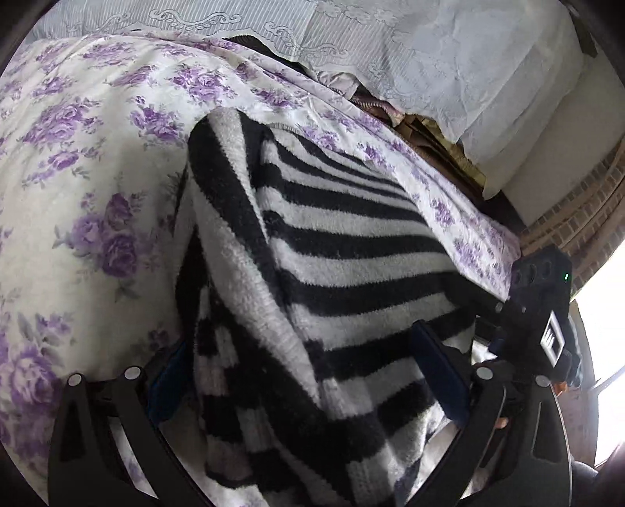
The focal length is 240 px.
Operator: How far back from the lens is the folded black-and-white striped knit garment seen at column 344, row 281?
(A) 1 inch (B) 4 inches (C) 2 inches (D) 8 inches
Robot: (B) 4 inches
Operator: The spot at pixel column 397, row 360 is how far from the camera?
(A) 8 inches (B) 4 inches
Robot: (B) 4 inches
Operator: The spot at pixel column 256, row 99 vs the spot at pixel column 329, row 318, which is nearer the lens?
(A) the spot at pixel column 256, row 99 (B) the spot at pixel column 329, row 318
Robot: (B) the spot at pixel column 329, row 318
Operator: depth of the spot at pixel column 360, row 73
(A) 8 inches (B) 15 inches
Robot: (B) 15 inches
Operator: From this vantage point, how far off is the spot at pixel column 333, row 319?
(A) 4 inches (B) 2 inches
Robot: (A) 4 inches
